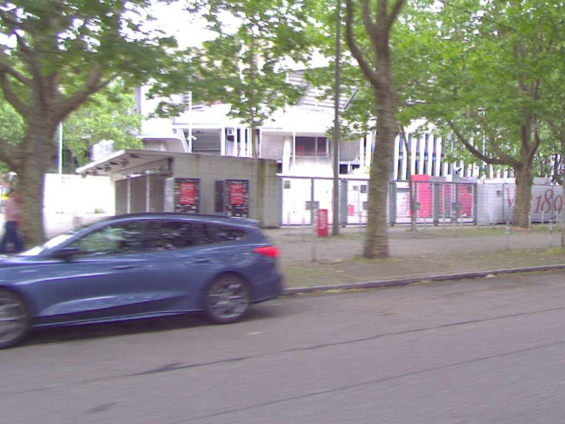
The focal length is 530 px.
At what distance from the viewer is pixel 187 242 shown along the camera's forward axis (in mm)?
7224

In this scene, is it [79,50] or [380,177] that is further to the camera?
[380,177]

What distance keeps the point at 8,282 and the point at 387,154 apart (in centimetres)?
900

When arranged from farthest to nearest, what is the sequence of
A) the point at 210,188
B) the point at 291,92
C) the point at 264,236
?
the point at 210,188, the point at 291,92, the point at 264,236

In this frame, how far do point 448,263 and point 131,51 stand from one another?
8298 mm

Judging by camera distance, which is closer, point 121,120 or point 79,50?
point 79,50

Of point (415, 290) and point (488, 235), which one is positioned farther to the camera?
point (488, 235)

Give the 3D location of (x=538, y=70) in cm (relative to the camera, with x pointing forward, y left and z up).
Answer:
(1559, -783, 413)

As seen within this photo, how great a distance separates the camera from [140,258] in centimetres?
677

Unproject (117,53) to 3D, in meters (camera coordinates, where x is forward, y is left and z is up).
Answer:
(9.81, 3.02, 2.80)

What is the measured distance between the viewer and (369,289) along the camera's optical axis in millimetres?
9714

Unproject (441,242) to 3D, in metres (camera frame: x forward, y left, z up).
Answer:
(17.18, -5.22, -0.96)

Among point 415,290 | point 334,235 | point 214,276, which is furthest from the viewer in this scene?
point 334,235

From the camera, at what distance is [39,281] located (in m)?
6.24

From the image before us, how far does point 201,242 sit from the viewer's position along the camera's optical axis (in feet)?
23.8

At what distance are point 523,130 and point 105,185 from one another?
3348cm

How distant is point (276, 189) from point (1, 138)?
13158 millimetres

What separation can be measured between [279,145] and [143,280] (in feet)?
234

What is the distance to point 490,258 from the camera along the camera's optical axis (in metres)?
13.6

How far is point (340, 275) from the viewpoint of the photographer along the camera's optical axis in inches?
424

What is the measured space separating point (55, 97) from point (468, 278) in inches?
537

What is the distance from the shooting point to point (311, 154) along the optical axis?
78.8 m

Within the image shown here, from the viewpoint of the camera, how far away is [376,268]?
11.6 metres
